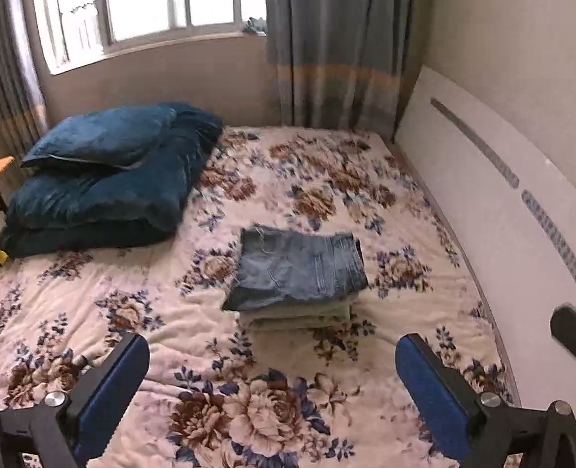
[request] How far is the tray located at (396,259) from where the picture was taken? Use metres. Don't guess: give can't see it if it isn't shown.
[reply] can't see it
[request] Estimate the distance that separates point (518,265) and point (277,6). Use metres.
[reply] Approximately 1.494 m.
[request] Are the camera and point (252,19) more than 0.87 m apart?
[reply] Yes
[request] Point to a white headboard, then give the depth in metres. Don't guess: give can't see it if it isn't shown.
[reply] (513,218), 0.781 m
[request] Tell me how far into the scene the floral bed located at (268,414) sits, measured from the camera. Use metres. Don't guess: give can't see it if it isn't shown.
[reply] Somewhere near 0.591 m.
